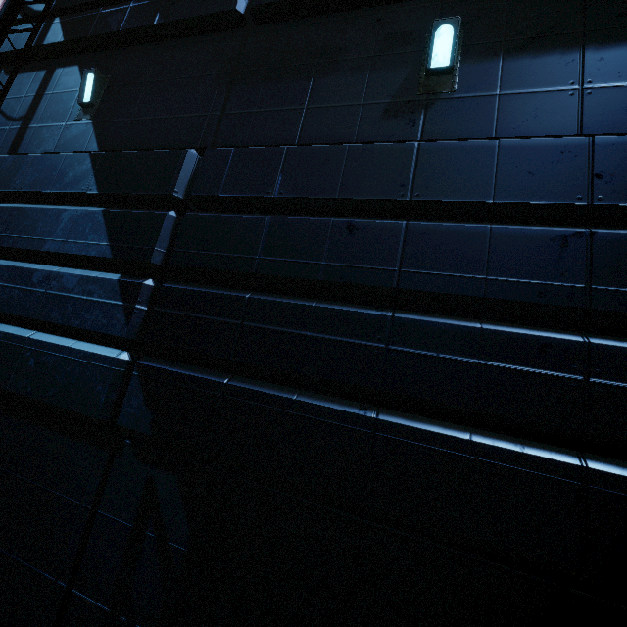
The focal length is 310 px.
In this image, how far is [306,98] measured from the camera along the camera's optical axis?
4160mm

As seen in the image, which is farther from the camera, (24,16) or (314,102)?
(24,16)

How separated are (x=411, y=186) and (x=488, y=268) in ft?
3.69

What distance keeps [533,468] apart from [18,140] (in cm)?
894

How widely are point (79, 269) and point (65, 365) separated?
1325 millimetres

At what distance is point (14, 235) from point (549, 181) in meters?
6.87

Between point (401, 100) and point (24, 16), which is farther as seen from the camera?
point (24, 16)

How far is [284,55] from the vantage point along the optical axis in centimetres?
448

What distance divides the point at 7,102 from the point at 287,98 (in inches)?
243

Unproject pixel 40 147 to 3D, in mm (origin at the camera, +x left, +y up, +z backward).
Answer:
(4780, 2909, -5492)

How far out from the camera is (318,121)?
157 inches

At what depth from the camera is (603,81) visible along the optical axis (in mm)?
3166

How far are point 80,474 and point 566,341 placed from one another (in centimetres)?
505

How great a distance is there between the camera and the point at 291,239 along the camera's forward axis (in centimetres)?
340

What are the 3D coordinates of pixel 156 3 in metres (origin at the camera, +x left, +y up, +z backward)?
(2.67, 5.27, -5.33)

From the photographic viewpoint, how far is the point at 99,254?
4117 mm

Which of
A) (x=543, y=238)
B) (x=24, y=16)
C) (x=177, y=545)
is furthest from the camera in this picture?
(x=24, y=16)

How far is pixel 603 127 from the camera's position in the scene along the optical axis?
305cm

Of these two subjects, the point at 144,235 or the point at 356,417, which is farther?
the point at 144,235

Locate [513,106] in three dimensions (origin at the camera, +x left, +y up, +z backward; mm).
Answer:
(-2143, 2216, -3354)

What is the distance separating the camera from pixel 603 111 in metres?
3.09

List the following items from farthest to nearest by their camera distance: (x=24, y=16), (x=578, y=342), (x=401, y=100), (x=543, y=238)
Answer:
(x=24, y=16), (x=401, y=100), (x=543, y=238), (x=578, y=342)

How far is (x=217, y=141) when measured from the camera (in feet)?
14.4
